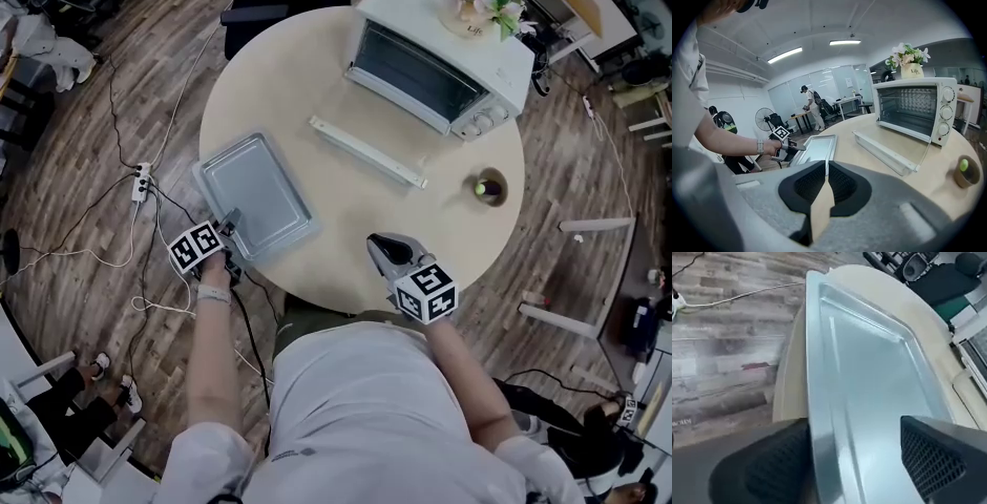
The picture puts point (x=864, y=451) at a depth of 13cm.
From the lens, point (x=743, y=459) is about 6cm away.
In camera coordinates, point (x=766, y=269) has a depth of 126cm.
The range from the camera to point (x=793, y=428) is 9cm.
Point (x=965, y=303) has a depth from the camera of 236cm.
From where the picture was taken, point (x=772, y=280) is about 125cm away.
